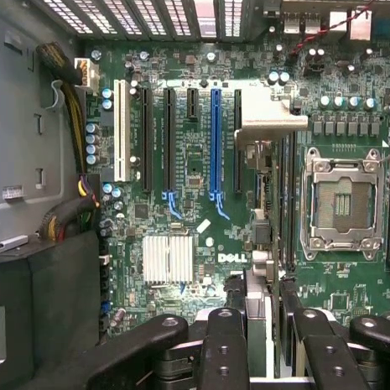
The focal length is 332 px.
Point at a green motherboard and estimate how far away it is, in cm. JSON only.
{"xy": [184, 214], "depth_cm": 29.6}
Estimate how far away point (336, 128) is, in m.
0.29
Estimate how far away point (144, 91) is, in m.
0.28
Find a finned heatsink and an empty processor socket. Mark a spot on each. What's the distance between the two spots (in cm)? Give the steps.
Finned heatsink: pixel (169, 257), depth ≈ 29.3 cm
Empty processor socket: pixel (342, 202), depth ≈ 29.7 cm
Offset across the image ≈ 16.2 cm
Depth offset = 29.7 − 29.3 = 0.4 cm
Distance = √(offset across the image² + depth offset²) = √(16.2² + 0.4²) = 16.2 cm
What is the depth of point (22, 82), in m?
0.21
